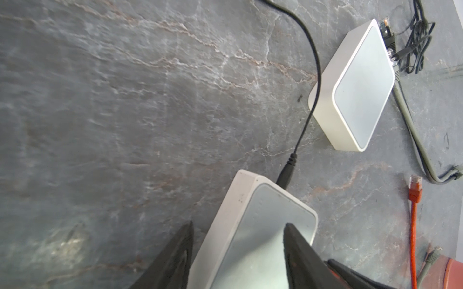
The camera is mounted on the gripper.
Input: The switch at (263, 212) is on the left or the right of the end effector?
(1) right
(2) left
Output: 1
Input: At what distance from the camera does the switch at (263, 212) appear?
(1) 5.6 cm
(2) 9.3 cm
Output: 2
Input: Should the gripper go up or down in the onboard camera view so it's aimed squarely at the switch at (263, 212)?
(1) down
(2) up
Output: 2
